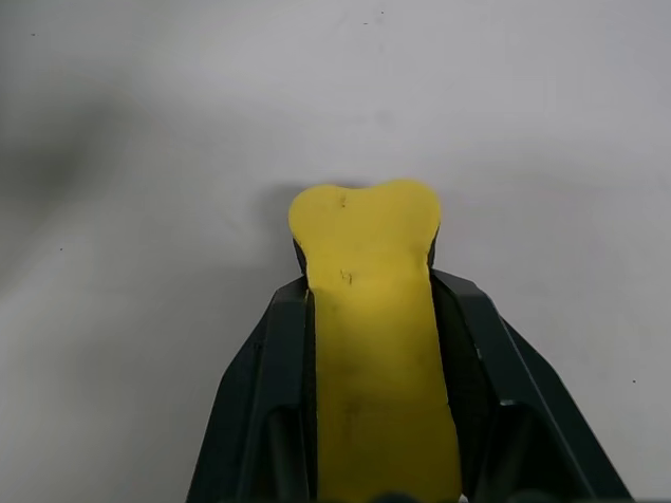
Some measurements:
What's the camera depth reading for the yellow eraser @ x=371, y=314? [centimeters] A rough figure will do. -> Approx. 9 centimetres
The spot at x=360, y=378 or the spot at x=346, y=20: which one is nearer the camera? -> The spot at x=360, y=378
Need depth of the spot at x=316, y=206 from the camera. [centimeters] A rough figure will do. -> Approx. 10 centimetres
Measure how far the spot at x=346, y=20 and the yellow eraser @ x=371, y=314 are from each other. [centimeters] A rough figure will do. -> Approx. 11 centimetres
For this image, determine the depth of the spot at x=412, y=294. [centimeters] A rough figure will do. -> Approx. 9 centimetres
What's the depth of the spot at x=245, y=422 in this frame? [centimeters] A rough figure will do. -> Approx. 6 centimetres
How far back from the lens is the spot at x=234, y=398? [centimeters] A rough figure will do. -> Approx. 6 centimetres
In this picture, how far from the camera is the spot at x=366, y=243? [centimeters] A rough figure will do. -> Approx. 9 centimetres
